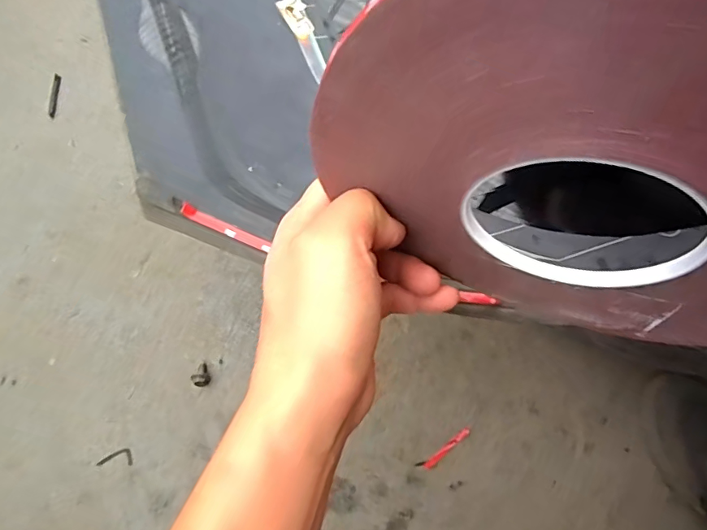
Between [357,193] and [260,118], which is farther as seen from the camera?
[260,118]

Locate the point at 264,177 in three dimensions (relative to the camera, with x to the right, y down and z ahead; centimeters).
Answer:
(-5.3, -5.2, 27.6)

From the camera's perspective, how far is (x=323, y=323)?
167 mm

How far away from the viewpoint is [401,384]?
1.641 feet

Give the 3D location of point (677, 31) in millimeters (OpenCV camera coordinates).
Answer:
(69, -50, 99)

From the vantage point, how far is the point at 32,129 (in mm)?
579

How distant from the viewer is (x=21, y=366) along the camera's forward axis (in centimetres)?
50.5

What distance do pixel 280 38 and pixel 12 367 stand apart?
0.457 meters

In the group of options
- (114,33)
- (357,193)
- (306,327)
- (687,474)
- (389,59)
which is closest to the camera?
(389,59)

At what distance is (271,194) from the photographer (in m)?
0.272

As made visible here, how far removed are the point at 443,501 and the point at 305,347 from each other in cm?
38.3

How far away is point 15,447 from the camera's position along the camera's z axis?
1.575ft

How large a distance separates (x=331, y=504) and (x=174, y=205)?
0.357 m

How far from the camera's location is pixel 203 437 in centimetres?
48.1

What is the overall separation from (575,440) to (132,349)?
0.483 metres

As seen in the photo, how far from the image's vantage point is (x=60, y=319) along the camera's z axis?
0.519m

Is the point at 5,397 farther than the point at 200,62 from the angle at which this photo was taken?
Yes

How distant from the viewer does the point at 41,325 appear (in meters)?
0.517

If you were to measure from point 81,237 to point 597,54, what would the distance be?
1.891ft

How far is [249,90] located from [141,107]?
6.6cm

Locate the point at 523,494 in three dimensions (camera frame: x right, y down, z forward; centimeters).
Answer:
(17.1, 23.1, 46.8)

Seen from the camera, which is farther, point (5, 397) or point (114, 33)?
point (5, 397)

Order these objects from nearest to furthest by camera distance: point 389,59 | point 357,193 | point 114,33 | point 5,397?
point 389,59, point 357,193, point 114,33, point 5,397
